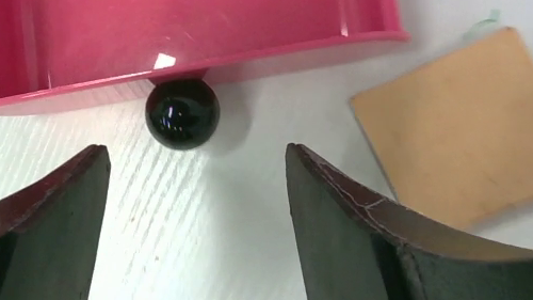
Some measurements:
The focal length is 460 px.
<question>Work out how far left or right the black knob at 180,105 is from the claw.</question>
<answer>left 0.6 cm</answer>
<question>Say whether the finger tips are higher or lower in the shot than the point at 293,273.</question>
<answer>higher</answer>
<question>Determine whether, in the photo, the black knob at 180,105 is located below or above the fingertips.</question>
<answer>above</answer>
